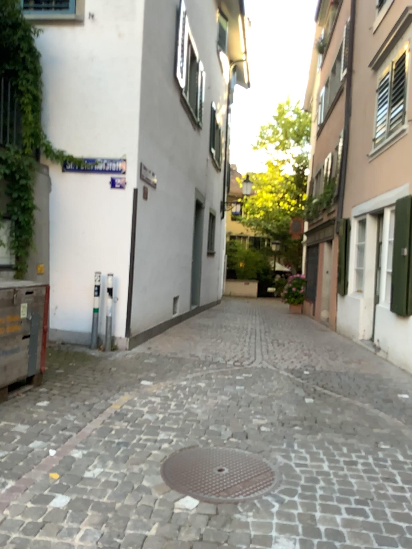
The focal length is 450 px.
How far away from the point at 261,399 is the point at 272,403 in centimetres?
14

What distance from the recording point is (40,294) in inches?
159

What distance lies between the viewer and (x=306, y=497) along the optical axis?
2439mm

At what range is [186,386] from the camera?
4488 mm

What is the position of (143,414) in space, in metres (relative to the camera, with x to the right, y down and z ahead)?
(-0.49, 1.16, 3.61)

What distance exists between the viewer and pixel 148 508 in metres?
2.26

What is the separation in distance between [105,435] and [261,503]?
1266 mm

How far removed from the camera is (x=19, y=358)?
12.7 ft

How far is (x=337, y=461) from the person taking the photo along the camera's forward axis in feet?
9.53

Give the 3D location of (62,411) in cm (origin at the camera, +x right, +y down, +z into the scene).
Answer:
(-112, 113, 355)

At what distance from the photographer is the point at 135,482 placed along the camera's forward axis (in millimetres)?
2512

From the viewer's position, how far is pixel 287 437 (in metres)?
3.28

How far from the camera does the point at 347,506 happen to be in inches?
92.8

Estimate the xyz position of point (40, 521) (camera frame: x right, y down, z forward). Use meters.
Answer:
(-0.77, 1.18, 2.11)

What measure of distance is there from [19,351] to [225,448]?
6.47ft
